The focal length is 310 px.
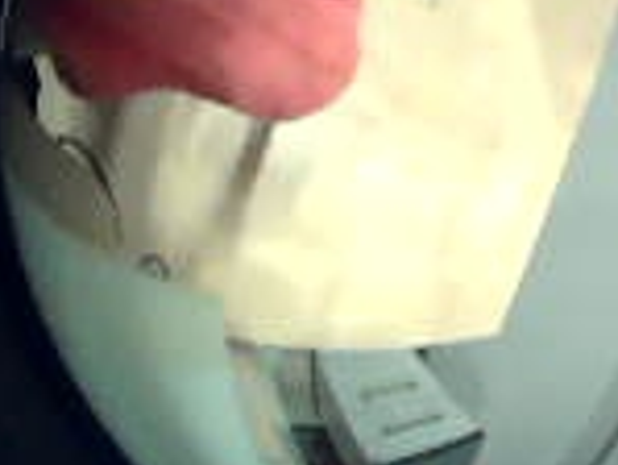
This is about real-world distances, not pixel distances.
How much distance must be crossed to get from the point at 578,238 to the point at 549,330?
0.30m

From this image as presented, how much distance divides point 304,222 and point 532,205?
0.27m

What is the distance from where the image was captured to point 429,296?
35.8 centimetres

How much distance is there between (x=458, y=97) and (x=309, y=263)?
0.20 metres

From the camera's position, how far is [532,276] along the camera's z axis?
0.83 meters

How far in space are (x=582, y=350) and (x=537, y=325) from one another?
6.47 inches

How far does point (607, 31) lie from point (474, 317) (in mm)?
440

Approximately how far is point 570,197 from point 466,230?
62.7 cm

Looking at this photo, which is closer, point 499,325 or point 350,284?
point 350,284

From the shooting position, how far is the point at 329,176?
0.28 m

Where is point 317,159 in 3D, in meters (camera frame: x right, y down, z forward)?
(0.005, -0.055, 0.271)

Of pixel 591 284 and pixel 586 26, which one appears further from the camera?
pixel 591 284

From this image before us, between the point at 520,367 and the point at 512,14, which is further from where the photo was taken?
the point at 520,367

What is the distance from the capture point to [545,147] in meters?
0.29

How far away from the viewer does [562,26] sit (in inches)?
8.44

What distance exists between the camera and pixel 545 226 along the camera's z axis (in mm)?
769

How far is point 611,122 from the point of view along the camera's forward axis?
0.52 metres

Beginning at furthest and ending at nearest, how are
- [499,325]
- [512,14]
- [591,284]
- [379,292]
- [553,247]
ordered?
[553,247]
[591,284]
[499,325]
[379,292]
[512,14]

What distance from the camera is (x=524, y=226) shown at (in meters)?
0.34

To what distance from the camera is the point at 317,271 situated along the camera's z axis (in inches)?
12.58

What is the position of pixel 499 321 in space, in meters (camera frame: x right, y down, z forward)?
(0.235, 0.142, 0.411)

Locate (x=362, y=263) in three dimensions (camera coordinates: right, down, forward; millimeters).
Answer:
(48, 29, 323)

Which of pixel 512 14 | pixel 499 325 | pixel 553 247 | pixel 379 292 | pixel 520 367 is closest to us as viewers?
pixel 512 14
